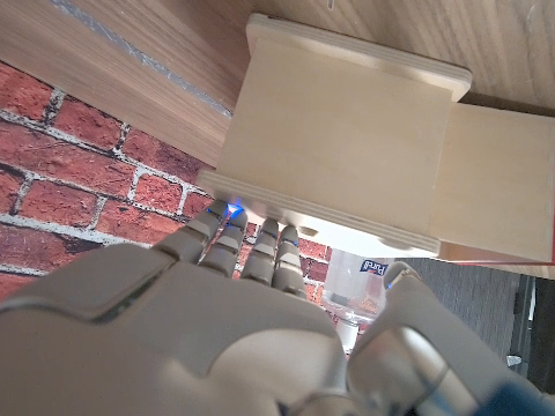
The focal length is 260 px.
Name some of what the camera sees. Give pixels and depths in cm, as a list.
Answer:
- drawer (500,184): 15.8 cm

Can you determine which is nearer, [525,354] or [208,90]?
[208,90]

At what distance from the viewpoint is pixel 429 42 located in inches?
5.86

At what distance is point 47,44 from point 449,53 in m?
0.382

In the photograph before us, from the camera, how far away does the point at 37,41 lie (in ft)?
0.966

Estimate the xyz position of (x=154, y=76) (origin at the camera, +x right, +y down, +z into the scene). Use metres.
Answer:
(-0.131, -0.130, 0.290)

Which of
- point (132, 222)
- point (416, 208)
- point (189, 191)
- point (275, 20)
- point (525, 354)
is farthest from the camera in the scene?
point (525, 354)

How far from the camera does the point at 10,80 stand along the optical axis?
385 mm

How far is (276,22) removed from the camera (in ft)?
0.547

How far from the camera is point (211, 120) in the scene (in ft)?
1.157

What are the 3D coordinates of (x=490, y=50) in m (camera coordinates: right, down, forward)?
(0.119, -0.081, 0.141)

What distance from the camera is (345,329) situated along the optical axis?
1.193ft

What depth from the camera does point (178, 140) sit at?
472 millimetres

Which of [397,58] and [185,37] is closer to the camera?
[397,58]

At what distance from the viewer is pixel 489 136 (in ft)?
0.540

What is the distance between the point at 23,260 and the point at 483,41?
58.9cm

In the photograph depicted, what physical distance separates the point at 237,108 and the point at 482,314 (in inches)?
78.57

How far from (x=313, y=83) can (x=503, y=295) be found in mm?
1986
